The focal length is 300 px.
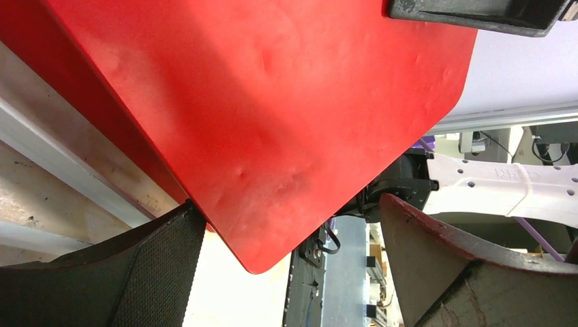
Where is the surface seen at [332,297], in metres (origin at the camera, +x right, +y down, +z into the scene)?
(0.062, 0.214, 0.469)

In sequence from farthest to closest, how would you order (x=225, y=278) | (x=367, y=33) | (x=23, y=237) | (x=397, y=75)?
(x=225, y=278) > (x=397, y=75) > (x=367, y=33) > (x=23, y=237)

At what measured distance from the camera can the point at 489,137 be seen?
2.767 ft

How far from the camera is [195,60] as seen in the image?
95 mm

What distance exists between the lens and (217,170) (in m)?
0.117

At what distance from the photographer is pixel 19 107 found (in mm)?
109

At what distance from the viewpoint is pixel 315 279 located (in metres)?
0.394

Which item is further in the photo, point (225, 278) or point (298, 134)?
point (225, 278)

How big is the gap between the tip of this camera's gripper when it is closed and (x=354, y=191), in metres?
0.050

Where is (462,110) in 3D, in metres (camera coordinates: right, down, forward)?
(0.400, -0.125, 0.693)

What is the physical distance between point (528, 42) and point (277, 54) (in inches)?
24.75

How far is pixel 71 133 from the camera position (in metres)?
0.126

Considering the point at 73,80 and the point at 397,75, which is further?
the point at 397,75

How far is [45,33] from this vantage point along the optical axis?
0.107 meters

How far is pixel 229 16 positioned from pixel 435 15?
0.338 feet

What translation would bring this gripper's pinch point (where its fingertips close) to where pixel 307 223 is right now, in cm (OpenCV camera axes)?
(0.7, 1.4, 1.8)

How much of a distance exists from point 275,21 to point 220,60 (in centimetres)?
2.6

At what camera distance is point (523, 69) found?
580 millimetres

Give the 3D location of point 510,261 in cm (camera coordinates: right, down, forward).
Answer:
(4.8, 2.2, 6.4)

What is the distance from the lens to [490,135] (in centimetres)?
83.7

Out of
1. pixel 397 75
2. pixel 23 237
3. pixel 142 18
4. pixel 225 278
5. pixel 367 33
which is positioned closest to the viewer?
pixel 142 18

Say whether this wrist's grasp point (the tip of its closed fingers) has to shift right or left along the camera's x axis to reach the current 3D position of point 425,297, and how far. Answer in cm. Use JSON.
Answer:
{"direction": "right", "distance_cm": 4.4}

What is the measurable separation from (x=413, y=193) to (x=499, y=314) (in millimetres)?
295

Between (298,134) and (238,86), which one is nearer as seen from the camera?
(238,86)

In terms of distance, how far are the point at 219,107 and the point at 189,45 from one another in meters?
0.023

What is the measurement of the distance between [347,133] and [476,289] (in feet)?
0.324

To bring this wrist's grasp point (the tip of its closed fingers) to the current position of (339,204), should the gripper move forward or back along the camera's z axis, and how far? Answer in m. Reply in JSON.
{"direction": "forward", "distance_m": 0.030}
